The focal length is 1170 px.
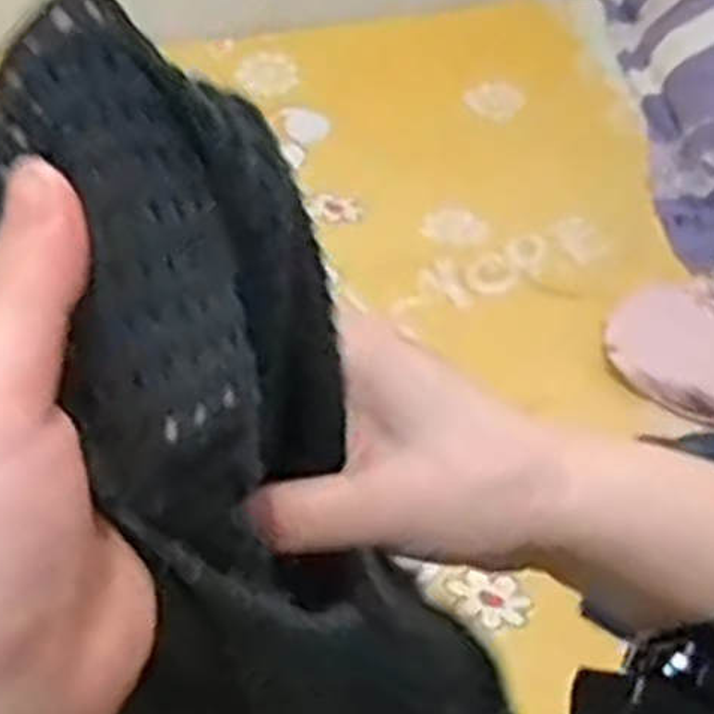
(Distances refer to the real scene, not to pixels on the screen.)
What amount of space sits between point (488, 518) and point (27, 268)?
149 millimetres

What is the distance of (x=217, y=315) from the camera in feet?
0.808

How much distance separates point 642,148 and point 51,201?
4.666 feet

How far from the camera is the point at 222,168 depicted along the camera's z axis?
25.3 centimetres

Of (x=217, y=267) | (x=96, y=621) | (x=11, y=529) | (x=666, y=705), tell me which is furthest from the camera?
(x=666, y=705)

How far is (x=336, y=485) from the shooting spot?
30.7 cm

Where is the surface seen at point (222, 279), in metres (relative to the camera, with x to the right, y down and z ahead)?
(-0.029, -0.016, 0.251)

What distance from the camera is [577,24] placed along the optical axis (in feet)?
5.571

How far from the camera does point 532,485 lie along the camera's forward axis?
317mm

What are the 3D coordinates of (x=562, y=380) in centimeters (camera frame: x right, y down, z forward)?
(24.7, 3.1, 140.9)

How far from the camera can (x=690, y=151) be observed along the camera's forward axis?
145.3cm

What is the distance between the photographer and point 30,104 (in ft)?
0.752

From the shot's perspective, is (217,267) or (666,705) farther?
(666,705)

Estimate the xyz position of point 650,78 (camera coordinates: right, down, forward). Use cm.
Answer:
(39.1, -36.7, 159.3)

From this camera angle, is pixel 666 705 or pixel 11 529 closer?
pixel 11 529

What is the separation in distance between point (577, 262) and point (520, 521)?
1.135 metres

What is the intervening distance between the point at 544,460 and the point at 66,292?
154 mm

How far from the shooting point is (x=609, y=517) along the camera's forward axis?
1.045 ft

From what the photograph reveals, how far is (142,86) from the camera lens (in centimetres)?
24.1

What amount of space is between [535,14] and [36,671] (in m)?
1.628

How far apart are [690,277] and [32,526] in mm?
1262

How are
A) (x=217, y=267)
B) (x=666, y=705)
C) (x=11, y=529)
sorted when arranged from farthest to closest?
1. (x=666, y=705)
2. (x=217, y=267)
3. (x=11, y=529)

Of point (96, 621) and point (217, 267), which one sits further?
point (217, 267)
